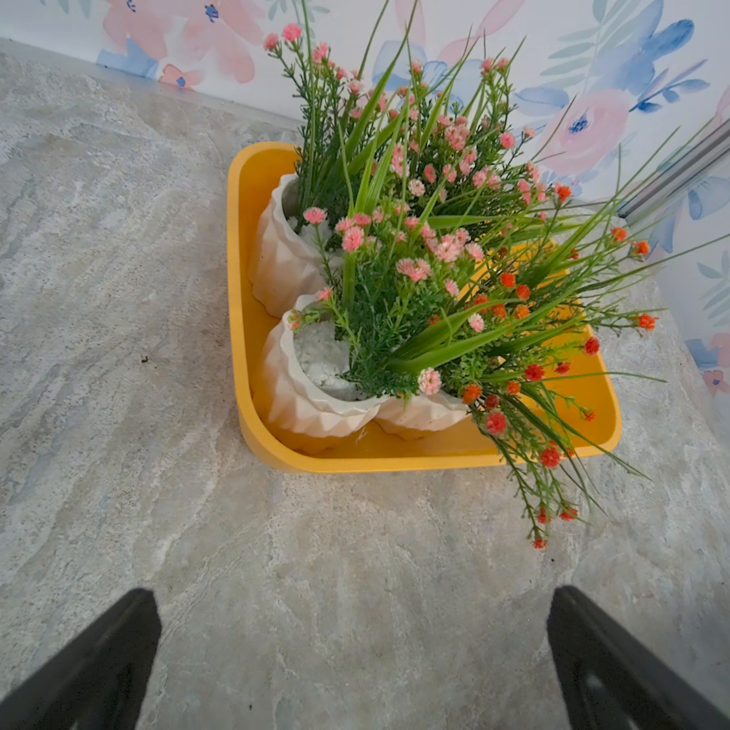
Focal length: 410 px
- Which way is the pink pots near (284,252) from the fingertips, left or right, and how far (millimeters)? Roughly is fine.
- Roughly 50 millimetres to the left.
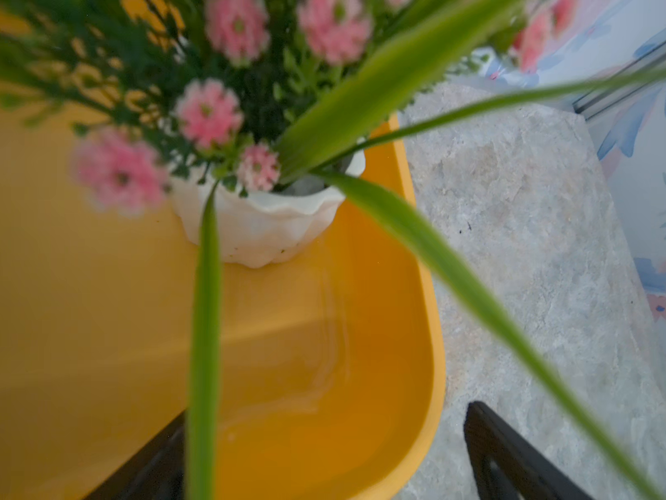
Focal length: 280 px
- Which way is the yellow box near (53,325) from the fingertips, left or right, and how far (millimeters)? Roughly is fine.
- Roughly 136 millimetres to the left.
